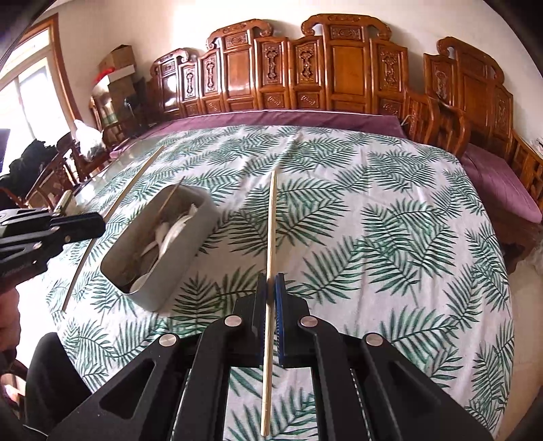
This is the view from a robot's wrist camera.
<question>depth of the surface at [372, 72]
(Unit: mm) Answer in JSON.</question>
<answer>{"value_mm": 806}</answer>
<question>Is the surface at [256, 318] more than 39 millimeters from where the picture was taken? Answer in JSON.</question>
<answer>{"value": true}</answer>
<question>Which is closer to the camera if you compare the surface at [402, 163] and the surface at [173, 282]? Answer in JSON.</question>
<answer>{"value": "surface at [173, 282]"}</answer>
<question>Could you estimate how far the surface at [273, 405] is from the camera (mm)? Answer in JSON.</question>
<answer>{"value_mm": 155}</answer>
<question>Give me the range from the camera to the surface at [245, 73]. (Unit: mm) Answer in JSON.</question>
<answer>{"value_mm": 1094}</answer>
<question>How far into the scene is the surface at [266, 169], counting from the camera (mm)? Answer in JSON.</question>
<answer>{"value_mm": 442}</answer>
